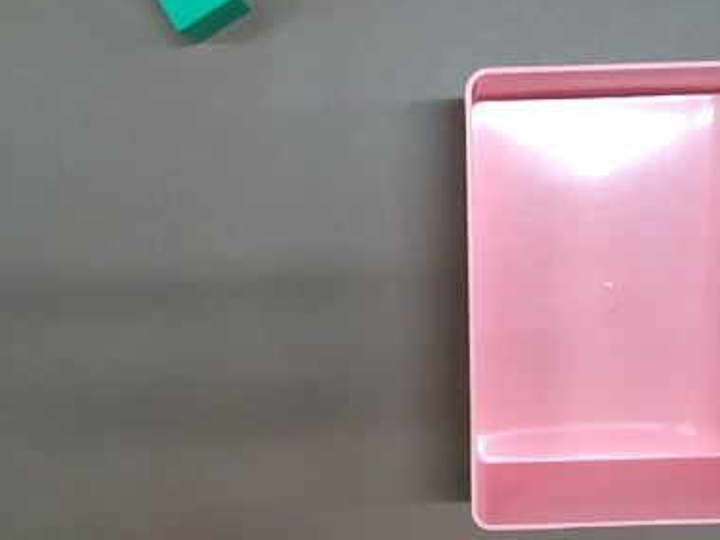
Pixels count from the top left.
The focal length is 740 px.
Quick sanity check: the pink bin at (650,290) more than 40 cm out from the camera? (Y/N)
Y

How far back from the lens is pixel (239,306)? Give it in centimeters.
approx. 61.2 cm

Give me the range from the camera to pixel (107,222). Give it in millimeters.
approx. 610 mm

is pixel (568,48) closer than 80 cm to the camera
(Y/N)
Y

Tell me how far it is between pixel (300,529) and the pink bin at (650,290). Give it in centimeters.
approx. 36.0 cm

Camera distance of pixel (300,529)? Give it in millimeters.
approx. 638 mm

